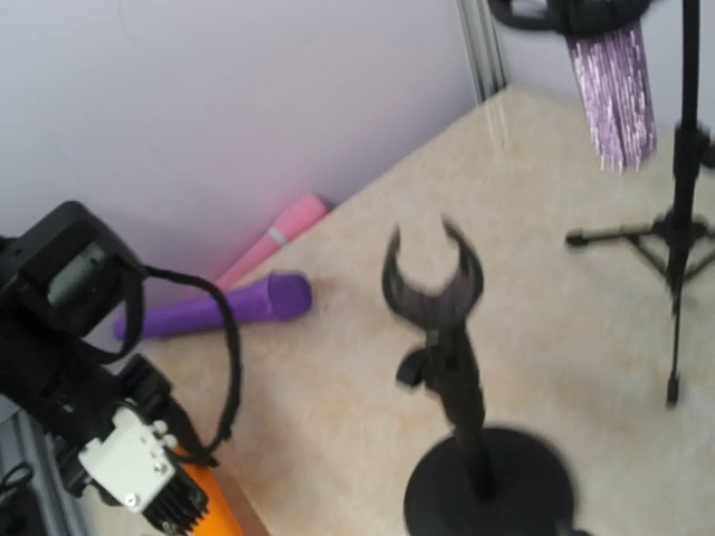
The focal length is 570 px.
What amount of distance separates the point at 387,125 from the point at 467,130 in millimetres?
103

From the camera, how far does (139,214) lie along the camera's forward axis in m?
0.577

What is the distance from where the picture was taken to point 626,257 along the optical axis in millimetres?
480

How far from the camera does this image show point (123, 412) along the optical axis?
35.4 cm

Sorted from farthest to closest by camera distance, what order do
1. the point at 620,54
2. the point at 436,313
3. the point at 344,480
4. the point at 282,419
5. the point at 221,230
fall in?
the point at 221,230 > the point at 282,419 > the point at 344,480 > the point at 620,54 > the point at 436,313

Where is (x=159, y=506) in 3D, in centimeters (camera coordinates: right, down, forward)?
(-11.2, 13.8, 30.7)

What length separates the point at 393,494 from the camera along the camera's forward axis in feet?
1.293

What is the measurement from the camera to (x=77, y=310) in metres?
0.324

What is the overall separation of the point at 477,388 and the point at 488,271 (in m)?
0.268

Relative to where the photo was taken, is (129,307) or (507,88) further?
(507,88)

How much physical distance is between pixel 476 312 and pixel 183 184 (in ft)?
1.090

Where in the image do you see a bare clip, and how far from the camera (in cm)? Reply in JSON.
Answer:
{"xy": [436, 307], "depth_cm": 22.5}

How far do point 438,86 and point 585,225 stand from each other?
31.8cm

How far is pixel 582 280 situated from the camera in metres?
0.479

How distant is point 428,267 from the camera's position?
1.806 ft

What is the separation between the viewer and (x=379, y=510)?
15.28 inches

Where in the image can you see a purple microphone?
(218, 307)

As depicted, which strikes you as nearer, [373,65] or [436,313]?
[436,313]

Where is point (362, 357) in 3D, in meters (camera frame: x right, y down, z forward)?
(0.009, 0.078, 0.495)
